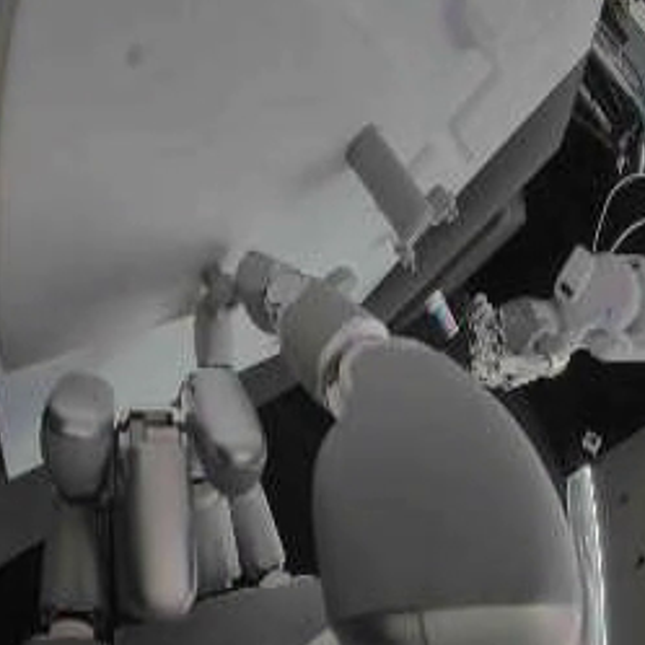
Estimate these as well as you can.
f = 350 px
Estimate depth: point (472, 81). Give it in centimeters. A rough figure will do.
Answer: 18 cm
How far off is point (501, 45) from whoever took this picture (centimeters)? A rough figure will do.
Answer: 16 cm
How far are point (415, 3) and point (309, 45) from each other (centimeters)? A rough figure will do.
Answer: 5 cm
